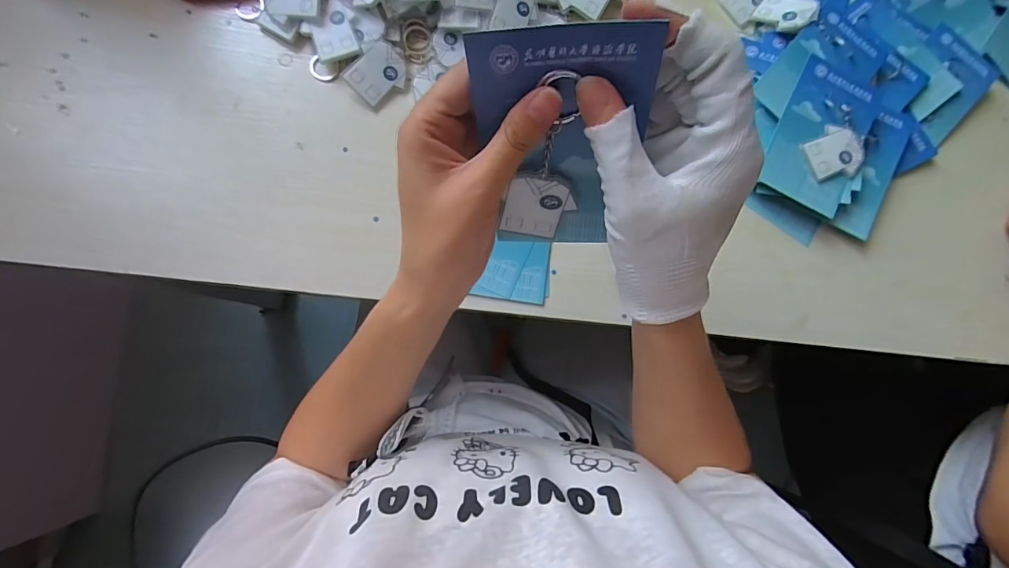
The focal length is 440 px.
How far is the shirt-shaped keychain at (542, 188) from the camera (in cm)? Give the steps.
Edges: (577, 73), (529, 235)
True size ≈ 8.8 cm
Apparent size = √((577 - 529)² + (235 - 73)²) = 169 px
Depth = focal length · true size / apparent size = 440 · 8.8 / 169 = 22.9 cm
